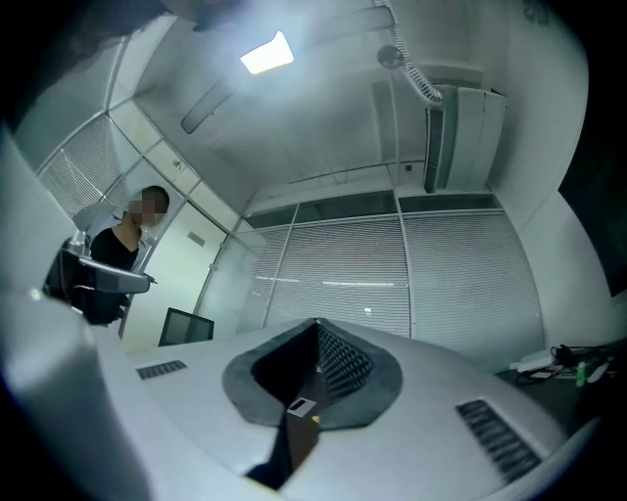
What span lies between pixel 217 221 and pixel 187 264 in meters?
0.847

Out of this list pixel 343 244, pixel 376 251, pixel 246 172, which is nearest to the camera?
pixel 376 251

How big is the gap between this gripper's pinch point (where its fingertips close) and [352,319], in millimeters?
1166

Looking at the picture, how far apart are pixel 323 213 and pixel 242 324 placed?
162.9 cm

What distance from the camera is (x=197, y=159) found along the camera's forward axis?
6.044 feet

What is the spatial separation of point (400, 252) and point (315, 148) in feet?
6.150

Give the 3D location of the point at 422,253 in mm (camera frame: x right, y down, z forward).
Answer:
(955, 75, 1137)

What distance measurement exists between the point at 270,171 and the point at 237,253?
1.579 meters

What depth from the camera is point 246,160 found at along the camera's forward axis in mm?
2294

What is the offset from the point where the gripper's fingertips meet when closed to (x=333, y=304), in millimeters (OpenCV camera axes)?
(169, 458, 1105)

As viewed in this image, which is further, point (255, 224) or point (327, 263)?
point (255, 224)

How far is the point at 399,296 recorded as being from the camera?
1.048 m

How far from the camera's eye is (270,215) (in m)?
2.328

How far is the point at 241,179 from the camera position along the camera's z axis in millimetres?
2654

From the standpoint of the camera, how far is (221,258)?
2180 mm

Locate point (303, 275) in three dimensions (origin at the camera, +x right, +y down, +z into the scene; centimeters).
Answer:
(-11.6, 30.5, 147.7)

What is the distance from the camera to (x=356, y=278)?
4.149 feet

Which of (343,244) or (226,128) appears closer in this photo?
(343,244)

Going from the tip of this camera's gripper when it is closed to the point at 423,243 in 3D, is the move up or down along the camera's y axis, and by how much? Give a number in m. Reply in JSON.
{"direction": "up", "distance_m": 0.074}

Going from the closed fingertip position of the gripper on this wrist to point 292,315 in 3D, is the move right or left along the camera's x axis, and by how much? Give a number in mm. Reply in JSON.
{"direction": "left", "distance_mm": 199}

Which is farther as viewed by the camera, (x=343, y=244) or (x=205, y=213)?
(x=205, y=213)

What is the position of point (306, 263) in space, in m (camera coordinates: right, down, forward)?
(-0.089, 0.192, 1.540)

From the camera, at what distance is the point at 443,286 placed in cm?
93.4

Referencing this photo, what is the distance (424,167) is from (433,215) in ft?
1.939

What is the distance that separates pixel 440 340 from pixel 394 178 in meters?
1.868

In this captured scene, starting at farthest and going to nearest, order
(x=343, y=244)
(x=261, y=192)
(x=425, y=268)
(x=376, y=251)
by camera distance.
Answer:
(x=261, y=192) > (x=343, y=244) > (x=376, y=251) > (x=425, y=268)

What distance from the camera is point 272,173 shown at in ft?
8.276
